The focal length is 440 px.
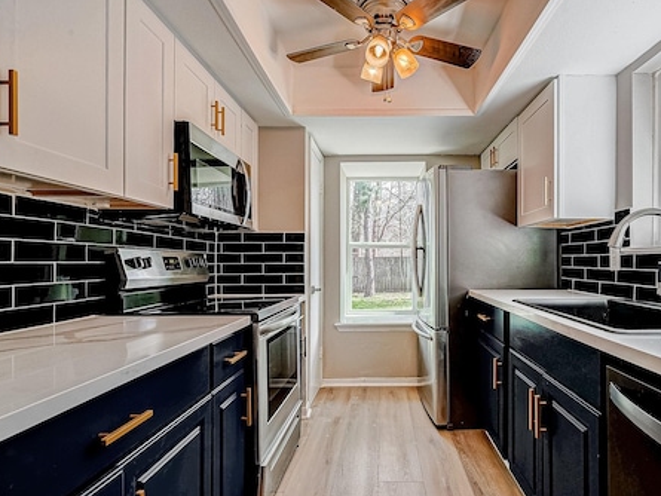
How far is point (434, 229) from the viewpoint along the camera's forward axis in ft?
9.37

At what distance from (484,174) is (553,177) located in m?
0.63

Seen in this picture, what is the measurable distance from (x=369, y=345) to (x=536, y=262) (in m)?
1.65

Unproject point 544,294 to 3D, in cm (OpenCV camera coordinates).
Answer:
(121, 26, 237)

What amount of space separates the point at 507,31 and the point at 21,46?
1962 millimetres

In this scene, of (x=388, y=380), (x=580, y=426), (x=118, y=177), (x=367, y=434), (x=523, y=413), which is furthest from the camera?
(x=388, y=380)

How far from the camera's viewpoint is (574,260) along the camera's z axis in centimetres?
257

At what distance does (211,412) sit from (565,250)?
2.28 m

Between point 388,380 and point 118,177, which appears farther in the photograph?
point 388,380

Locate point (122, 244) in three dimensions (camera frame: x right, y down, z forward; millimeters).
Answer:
(-902, -15, 2078)

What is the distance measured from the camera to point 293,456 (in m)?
2.49

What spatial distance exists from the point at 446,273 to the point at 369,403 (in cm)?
124

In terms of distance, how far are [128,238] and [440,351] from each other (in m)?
1.91

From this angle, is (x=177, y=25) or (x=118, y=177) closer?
(x=118, y=177)

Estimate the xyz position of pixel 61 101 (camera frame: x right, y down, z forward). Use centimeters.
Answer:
(-71, -39, 129)

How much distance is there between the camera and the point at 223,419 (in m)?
1.65

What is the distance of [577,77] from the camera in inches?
86.0

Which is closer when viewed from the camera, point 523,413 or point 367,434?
point 523,413

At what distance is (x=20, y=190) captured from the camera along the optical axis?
1439 mm

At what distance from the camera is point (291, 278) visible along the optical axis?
125 inches

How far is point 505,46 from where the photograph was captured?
2132mm

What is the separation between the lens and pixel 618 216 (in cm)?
213

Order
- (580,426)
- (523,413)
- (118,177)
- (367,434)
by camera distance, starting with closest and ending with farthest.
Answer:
(580,426) → (118,177) → (523,413) → (367,434)
